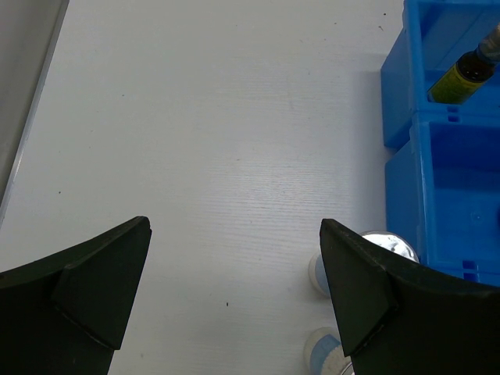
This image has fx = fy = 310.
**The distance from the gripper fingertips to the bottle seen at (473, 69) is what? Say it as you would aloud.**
thirteen inches

